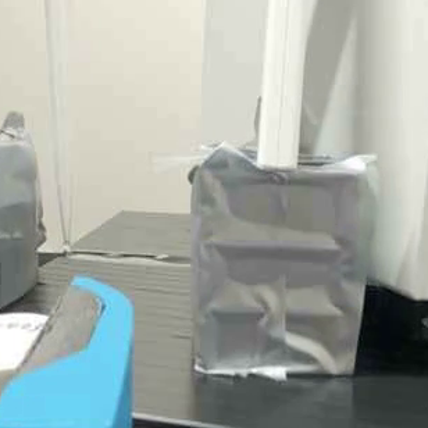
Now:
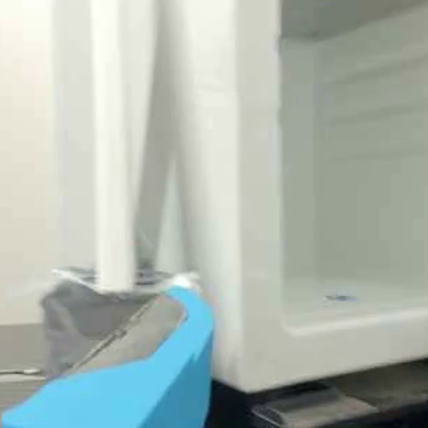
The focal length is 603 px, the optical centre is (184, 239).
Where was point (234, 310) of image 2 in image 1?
[414, 204]
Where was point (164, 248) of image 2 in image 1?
[329, 129]
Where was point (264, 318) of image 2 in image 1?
out of view
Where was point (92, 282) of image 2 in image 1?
[249, 156]
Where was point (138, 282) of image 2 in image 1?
[301, 162]
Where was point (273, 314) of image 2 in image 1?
out of view
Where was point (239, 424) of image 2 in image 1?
[394, 335]
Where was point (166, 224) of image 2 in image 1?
[332, 102]
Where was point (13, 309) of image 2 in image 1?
[139, 199]
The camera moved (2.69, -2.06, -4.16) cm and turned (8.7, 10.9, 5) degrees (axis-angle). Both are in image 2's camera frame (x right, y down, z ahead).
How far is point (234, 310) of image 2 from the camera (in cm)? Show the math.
In image 1: (414, 204)
Lens distortion: small
With the camera's turn undone = (414, 204) rotated by (-8.7, -10.9, -5) degrees = (290, 281)
Shift in x = 290 - 234 = 56 px
Pixels from centre = 290 - 184 = 106 px
Depth = (focal length * move right - pixels from centre * move ahead) / shift = (603 * 2.69 - 106 * (-4.16)) / 56 = (1622.07 - (-440.96)) / 56 = 2063.03 / 56 = 36.8 cm
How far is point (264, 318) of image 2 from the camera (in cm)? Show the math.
In image 1: out of view, so can't triangulate
Depth: about 37.9 cm
